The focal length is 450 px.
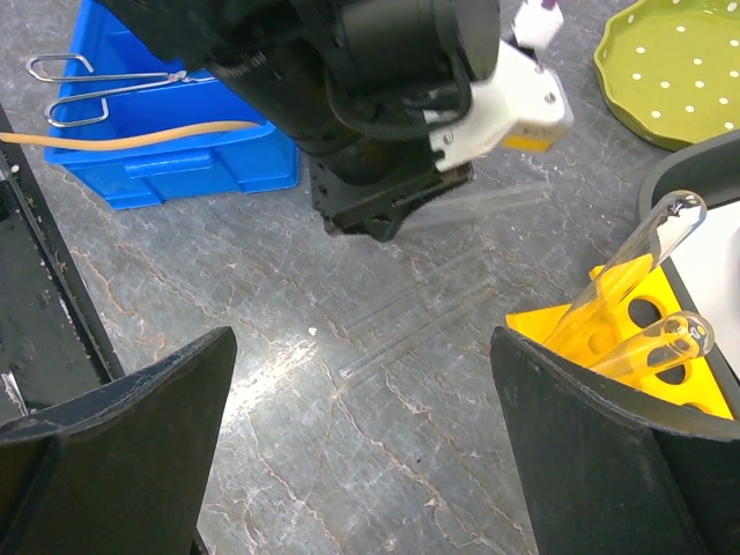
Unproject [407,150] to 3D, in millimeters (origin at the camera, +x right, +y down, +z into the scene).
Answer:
(22, -72, 255)

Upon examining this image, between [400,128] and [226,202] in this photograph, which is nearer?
[400,128]

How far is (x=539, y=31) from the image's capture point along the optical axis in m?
0.230

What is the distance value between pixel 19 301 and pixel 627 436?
49.9 cm

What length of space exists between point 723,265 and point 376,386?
0.270 meters

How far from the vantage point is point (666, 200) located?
190 mm

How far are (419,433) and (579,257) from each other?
19.6cm

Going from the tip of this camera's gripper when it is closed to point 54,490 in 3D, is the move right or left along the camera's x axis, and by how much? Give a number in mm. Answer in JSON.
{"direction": "left", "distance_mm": 43}

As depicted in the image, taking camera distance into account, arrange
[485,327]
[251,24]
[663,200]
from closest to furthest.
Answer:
1. [251,24]
2. [663,200]
3. [485,327]

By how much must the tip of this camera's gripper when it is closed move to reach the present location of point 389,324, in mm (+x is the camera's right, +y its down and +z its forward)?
(19, 17, 222)

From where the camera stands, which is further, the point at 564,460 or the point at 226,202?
the point at 226,202

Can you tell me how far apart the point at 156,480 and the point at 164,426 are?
11 mm

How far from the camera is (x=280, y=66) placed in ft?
0.596

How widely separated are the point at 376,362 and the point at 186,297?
0.586 feet

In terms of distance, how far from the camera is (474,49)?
0.516 feet

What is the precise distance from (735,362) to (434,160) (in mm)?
249

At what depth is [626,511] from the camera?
7.3 cm

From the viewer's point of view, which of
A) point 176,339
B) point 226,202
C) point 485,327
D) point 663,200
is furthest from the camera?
point 226,202

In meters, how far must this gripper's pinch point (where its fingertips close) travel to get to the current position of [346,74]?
0.102

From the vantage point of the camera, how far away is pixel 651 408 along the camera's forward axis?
8.1cm

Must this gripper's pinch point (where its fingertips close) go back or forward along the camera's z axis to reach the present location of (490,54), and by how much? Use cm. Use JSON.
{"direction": "forward", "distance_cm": 1.9}

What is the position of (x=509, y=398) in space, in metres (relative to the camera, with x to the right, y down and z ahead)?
(0.041, 0.035, 0.132)

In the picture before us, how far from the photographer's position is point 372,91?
0.585 feet

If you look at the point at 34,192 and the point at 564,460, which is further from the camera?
the point at 34,192

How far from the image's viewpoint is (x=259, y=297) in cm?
39.2

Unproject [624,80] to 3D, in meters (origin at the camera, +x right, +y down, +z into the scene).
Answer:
(0.246, -0.189, 0.428)

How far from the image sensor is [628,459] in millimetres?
72
